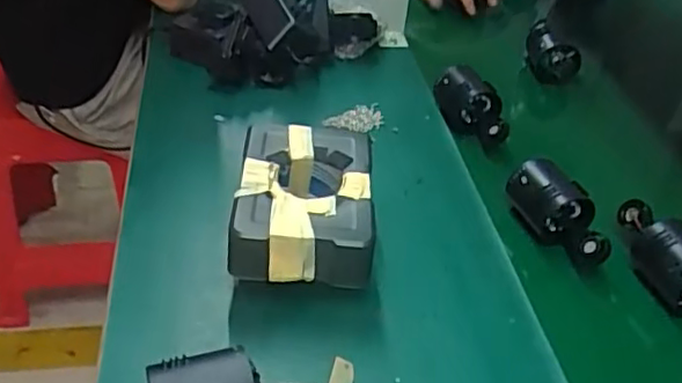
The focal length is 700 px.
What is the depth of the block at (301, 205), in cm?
59.1
